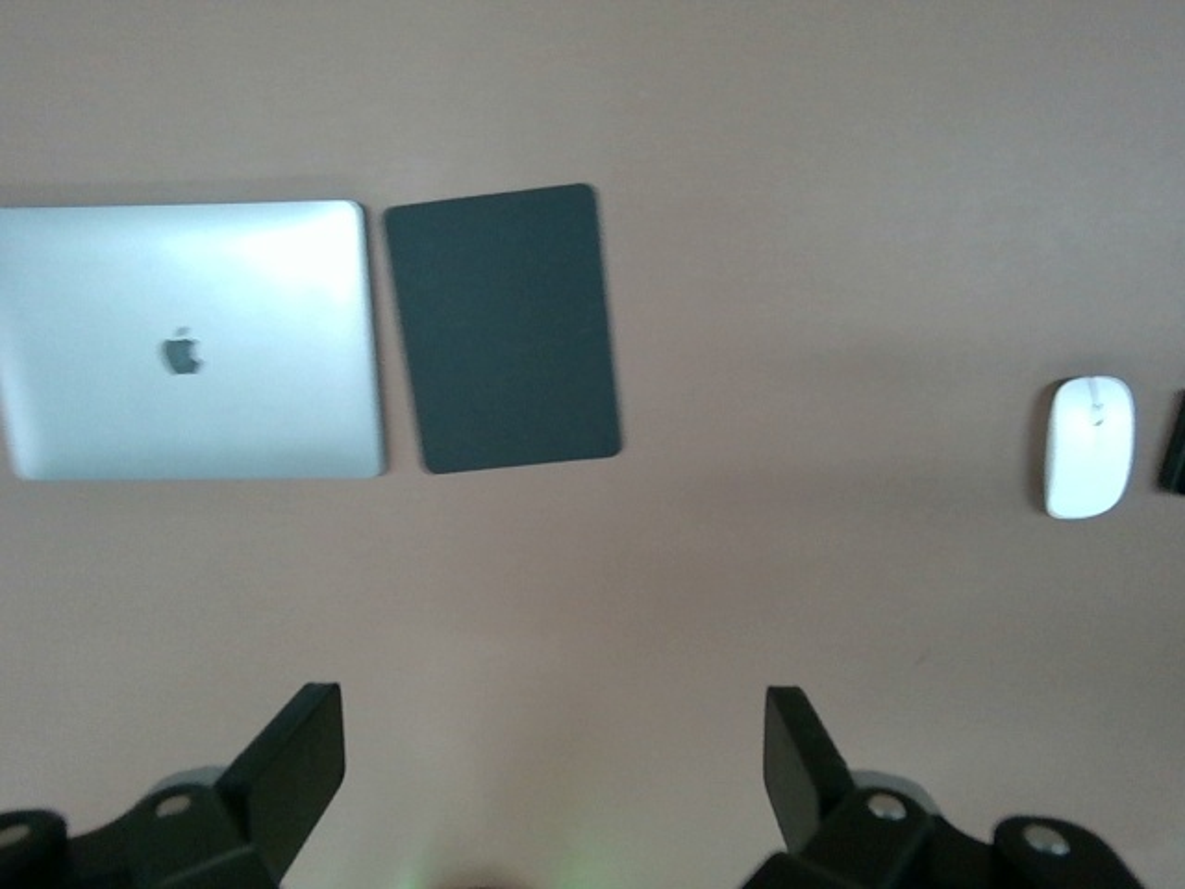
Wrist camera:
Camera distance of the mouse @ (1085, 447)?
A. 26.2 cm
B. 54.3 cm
B
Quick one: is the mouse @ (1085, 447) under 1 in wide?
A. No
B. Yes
A
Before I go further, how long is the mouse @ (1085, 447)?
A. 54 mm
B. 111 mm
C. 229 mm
B
